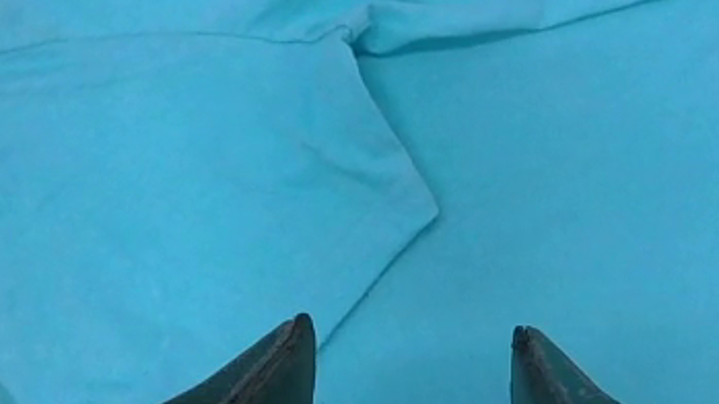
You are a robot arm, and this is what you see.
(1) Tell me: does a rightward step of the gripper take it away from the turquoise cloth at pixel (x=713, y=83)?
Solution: No.
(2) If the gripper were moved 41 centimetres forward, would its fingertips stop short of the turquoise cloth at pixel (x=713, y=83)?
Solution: No.
